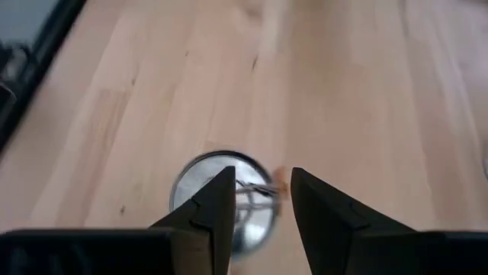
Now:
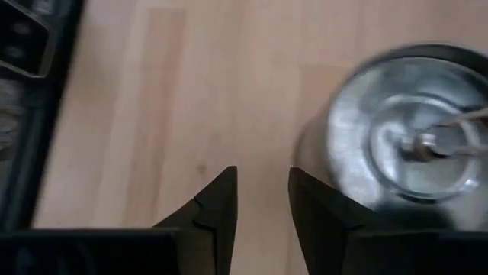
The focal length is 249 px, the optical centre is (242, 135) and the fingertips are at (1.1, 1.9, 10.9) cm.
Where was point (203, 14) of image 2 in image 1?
[142, 98]
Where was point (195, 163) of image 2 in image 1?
[118, 205]
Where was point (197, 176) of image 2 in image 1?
[117, 215]
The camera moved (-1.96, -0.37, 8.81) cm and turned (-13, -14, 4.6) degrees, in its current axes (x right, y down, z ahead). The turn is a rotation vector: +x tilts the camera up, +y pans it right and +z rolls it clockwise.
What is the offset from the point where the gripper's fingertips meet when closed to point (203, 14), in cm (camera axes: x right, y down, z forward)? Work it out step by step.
Match in image 1: (142, 98)
Lens distortion: small
Without the rotation = (142, 98) rotated by (13, 14, -4.6) degrees = (199, 48)
Shift in y = 48 - 14 = 34 px
Pixels from centre = 48 - 135 = -87 px
Depth = (focal length · move down - pixels from centre · move ahead) / shift = (249 · (-0.37) - (-87) · 8.81) / 34 = (-92.13 - (-766.47)) / 34 = 674.34 / 34 = 19.8 cm
Right of the camera = (x - centre x) · depth / focal length = (203 - 242) · 19.8 / 249 = -3.1 cm
Down from the camera = (y - centre y) · depth / focal length = (14 - 135) · 19.8 / 249 = -9.6 cm
From the fingertips = (right, down, depth) - fingertips = (-3.1, -9.6, 19.8) - (1.1, 1.9, 10.9) = (-4.2, -11.5, 8.9) cm
Between the fingers? no
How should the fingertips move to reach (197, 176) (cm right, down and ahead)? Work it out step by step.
Match in image 1: (117, 215)
Lens distortion: small, but there's too little parallax to triangulate reliably
Estimated depth ≈ 18.2 cm
Right of the camera = (x - centre x) · depth / focal length = (197 - 242) · 18.2 / 249 = -3.3 cm
Down from the camera = (y - centre y) · depth / focal length = (176 - 135) · 18.2 / 249 = 3.0 cm
From the fingertips = (right, down, depth) - fingertips = (-3.3, 3.0, 18.2) - (1.1, 1.9, 10.9) = (-4.4, 1.1, 7.3) cm
Between the fingers? no
